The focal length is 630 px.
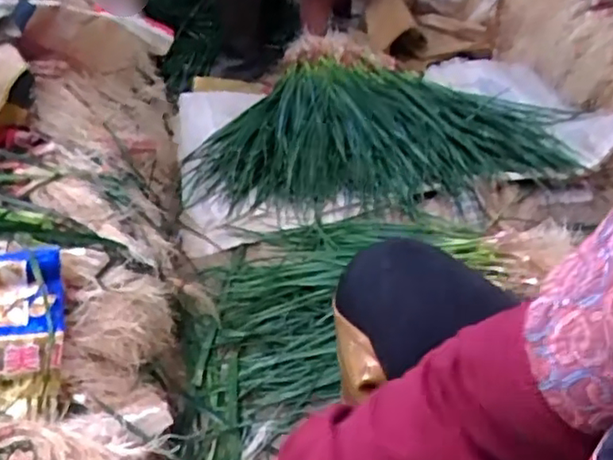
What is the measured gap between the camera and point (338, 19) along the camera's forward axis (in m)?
2.292

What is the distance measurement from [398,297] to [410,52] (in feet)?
4.734

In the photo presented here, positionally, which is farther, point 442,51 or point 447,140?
point 442,51

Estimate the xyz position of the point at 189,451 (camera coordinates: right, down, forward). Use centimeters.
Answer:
(-16.4, 31.1, 88.7)

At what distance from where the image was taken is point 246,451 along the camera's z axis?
2.882ft

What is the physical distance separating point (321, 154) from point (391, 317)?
870 millimetres

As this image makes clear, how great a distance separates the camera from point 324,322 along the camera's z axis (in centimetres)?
98.8

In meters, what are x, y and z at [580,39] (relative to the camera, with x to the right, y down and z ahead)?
(0.610, -0.426, 1.414)

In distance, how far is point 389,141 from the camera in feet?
4.349

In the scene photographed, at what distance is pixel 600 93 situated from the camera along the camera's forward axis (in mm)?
1337

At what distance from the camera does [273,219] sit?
1272 millimetres

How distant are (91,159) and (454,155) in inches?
28.95

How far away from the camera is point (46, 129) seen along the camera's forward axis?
0.937m

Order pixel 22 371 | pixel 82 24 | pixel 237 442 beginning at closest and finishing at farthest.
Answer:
pixel 22 371 < pixel 237 442 < pixel 82 24

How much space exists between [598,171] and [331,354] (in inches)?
29.86

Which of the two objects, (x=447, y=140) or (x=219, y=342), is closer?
(x=219, y=342)

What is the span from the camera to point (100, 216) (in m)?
0.897

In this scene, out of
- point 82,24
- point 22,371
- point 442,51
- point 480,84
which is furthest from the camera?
point 442,51

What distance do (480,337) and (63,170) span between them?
0.724m

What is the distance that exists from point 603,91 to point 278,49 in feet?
3.222

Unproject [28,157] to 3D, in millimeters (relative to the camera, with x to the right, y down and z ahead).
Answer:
(-409, -107, 932)

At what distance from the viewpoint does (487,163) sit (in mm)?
1319

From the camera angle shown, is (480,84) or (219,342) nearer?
(219,342)
